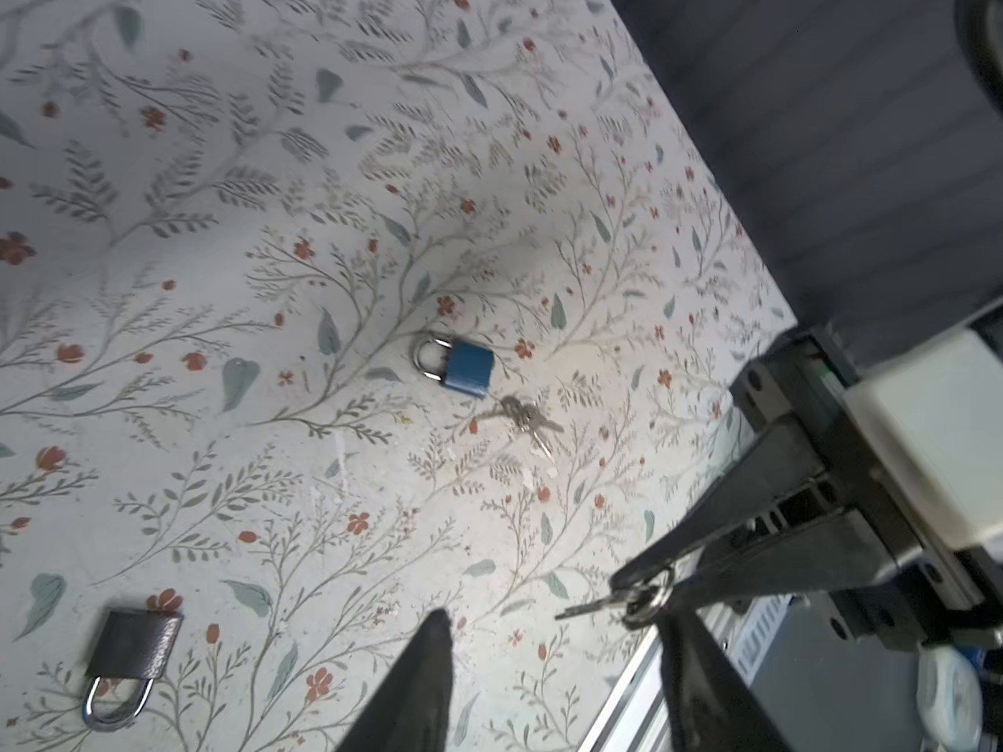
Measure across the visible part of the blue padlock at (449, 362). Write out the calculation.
Real span ≈ 6.1 cm
Edges: (412, 351), (489, 375)
Span in pixels = √((489 - 412)² + (375 - 351)²) = 81 px
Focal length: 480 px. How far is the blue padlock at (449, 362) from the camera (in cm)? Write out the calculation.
Distance = focal length · real span / span in pixels = 480 · 6.1 / 81 = 36.1 cm
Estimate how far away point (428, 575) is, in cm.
33.9
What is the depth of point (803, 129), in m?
0.580
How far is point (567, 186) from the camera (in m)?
0.486
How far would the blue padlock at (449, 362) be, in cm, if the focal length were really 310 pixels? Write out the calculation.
Distance = focal length · real span / span in pixels = 310 · 6.1 / 81 = 23.3 cm
